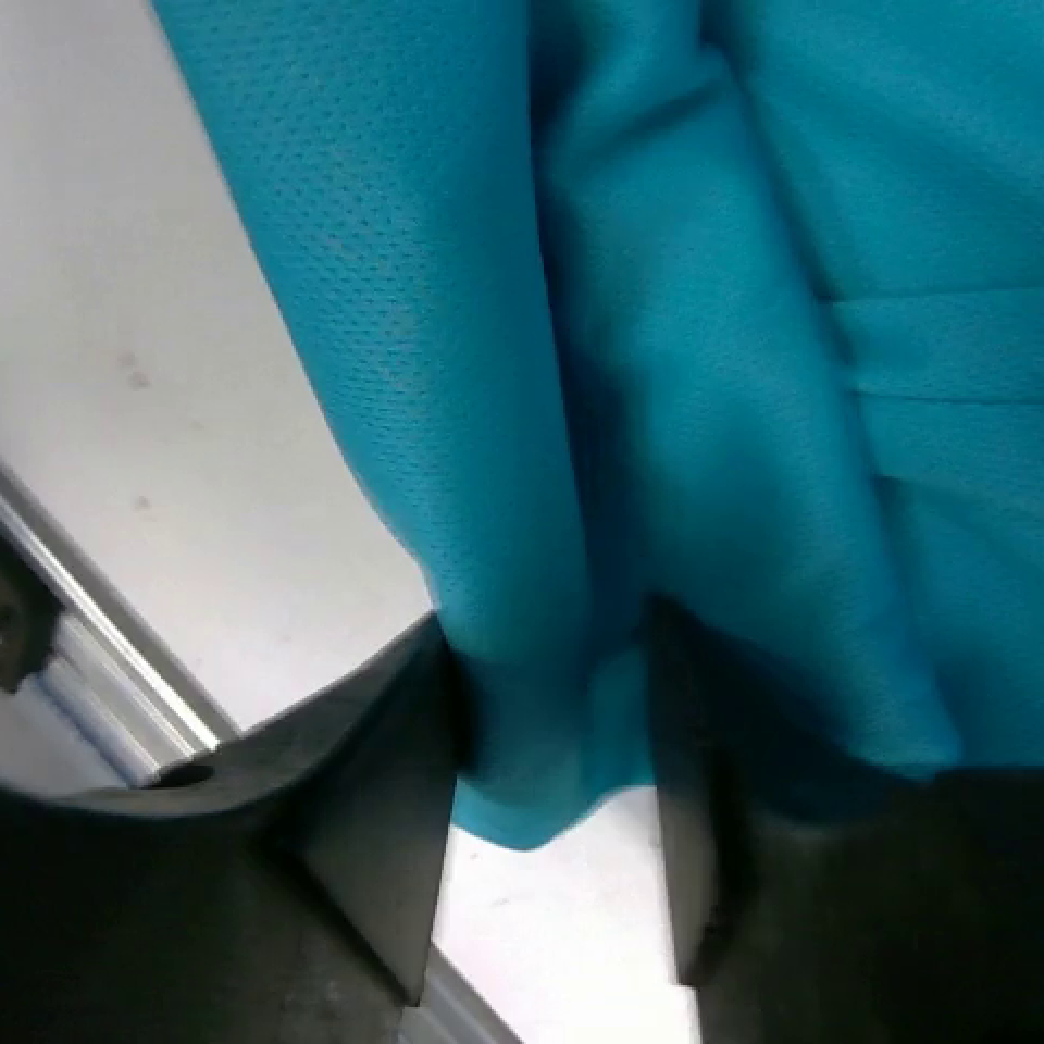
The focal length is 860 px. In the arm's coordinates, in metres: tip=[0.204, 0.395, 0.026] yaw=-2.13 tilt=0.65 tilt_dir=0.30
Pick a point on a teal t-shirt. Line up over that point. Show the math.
Teal t-shirt: pixel (918, 327)
Spot straight below the gripper: (557, 623)
Gap right in the picture ≈ 0.051 m
Gap up in the picture ≈ 0.058 m
Picture right, in the arm's axes = (cos(yaw), sin(yaw)) = (cos(-2.13), sin(-2.13)) = (-0.531, -0.848)
Picture up, in the arm's axes = (-sin(yaw), cos(yaw)) = (0.848, -0.531)
Move = gap right · picture right + gap up · picture up = 0.051 · (-0.531, -0.848) + 0.058 · (0.848, -0.531) = (0.022, -0.074) m
New position = tip + move = (0.204, 0.395) + (0.022, -0.074) = (0.226, 0.321) m
Distance to move = √(0.022² + (-0.074)²) = 0.077 m
Already lined up (within 0.02 m)? 0.077 ≥ 0.02, so no
